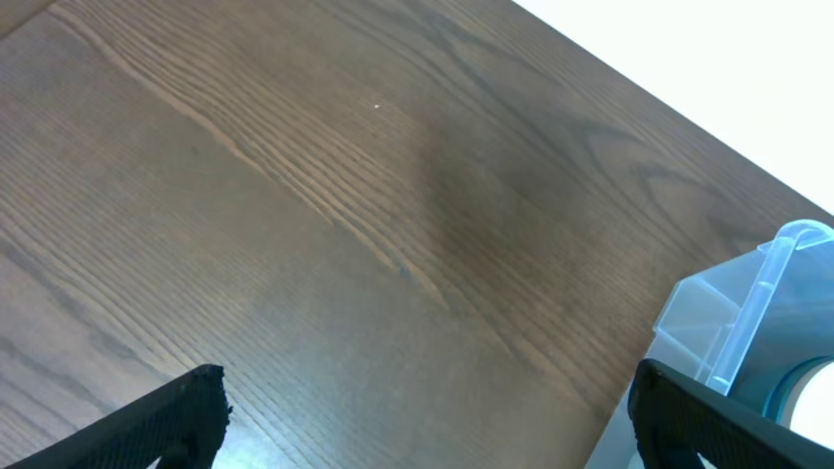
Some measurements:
Along the tool axis, the container at (746, 321) sits beyond the tool tip by 6.3 inches.
To grasp the container at (746, 321), the jaws have to slide right.
